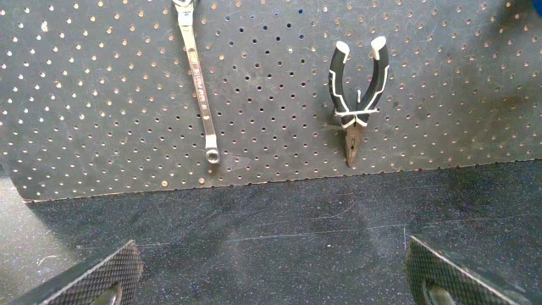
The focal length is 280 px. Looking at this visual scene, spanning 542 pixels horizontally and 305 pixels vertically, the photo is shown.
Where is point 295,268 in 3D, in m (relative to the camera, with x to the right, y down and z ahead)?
(0.029, 0.110, 0.260)

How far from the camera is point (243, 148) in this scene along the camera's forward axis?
360 millimetres

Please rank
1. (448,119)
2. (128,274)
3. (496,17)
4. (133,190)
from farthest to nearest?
(133,190)
(448,119)
(496,17)
(128,274)

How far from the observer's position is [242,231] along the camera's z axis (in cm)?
30.9

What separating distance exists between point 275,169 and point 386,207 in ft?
0.475

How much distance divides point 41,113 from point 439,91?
48.5 centimetres

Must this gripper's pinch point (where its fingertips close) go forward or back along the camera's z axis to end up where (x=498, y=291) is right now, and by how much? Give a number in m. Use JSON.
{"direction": "back", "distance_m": 0.036}

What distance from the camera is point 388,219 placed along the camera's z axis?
0.994 feet

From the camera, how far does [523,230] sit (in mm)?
273

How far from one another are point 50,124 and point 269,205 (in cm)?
29.3

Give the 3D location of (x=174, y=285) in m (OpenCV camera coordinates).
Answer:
(-0.085, 0.124, 0.256)

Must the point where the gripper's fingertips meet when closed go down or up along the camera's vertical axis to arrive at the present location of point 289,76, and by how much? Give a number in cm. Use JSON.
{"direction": "up", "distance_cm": 12.5}

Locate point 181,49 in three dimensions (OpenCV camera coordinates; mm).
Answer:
(-93, -115, 304)

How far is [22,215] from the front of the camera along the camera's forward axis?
0.367 m

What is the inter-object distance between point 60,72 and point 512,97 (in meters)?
0.537

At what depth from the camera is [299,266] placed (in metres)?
0.263

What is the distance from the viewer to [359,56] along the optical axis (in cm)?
31.0

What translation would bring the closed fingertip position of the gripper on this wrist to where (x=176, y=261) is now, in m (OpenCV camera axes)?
(-0.091, 0.075, 0.185)

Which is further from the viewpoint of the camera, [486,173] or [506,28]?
[486,173]

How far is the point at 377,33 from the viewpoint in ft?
0.983

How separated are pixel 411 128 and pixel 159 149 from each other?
0.326 meters

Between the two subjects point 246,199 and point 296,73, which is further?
point 246,199

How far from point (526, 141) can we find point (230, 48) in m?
0.397

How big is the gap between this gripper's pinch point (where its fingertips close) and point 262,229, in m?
0.218

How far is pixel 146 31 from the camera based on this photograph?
0.296m

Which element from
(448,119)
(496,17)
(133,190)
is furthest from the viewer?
(133,190)

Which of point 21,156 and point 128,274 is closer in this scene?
point 128,274
